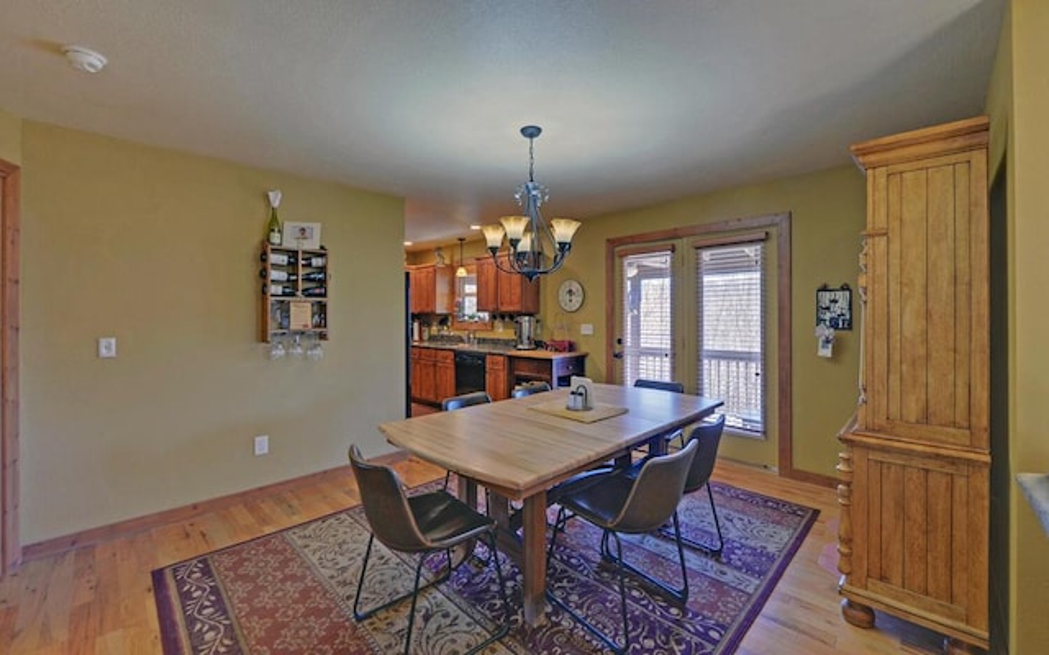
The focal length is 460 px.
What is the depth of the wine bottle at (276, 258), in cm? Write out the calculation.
Edges: (259, 258), (297, 258)
Real size: about 27.9 cm
Size in pixels = 297 - 259 = 38 px
Depth = focal length * real size / size in pixels = 460 * 27.9 / 38 = 337.7 cm
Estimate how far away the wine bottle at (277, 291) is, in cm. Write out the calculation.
Edges: (262, 289), (296, 290)
Real size: about 24.7 cm
Size in pixels = sqrt((296 - 262)^2 + (290 - 289)^2) = 34 px
Depth = focal length * real size / size in pixels = 460 * 24.7 / 34 = 334.2 cm
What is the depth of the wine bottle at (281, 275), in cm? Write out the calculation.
Edges: (259, 273), (298, 277)
Real size: about 28.7 cm
Size in pixels = sqrt((298 - 259)^2 + (277 - 273)^2) = 39 px
Depth = focal length * real size / size in pixels = 460 * 28.7 / 39 = 338.5 cm
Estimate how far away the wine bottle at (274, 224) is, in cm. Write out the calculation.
Edges: (273, 207), (273, 245)
Real size: about 27.9 cm
Size in pixels = 245 - 207 = 38 px
Depth = focal length * real size / size in pixels = 460 * 27.9 / 38 = 337.7 cm
